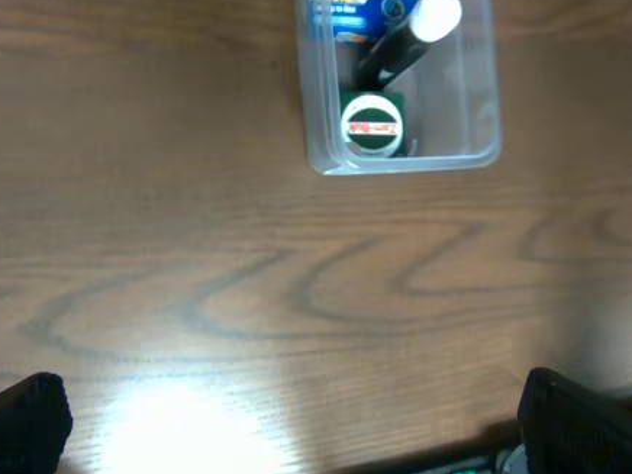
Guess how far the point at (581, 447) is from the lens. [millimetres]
80 mm.

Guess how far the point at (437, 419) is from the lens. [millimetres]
444 mm.

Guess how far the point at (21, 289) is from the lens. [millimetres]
345 mm.

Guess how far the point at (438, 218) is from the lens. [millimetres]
450 mm.

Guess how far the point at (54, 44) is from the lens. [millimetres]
357 mm.

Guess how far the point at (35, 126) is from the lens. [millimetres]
352 mm.

